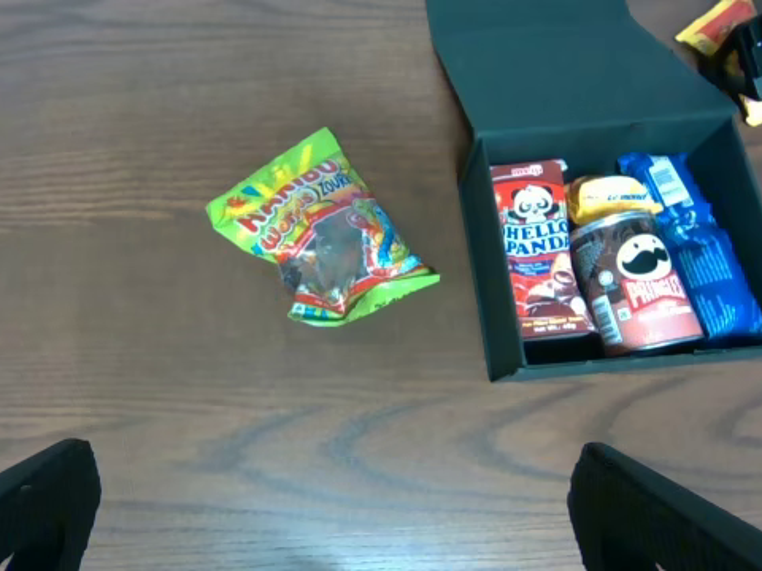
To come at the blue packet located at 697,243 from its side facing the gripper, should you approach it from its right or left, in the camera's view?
Left
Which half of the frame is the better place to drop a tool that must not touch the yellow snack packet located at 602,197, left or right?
Left
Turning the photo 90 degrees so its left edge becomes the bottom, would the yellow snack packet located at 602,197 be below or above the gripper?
Above
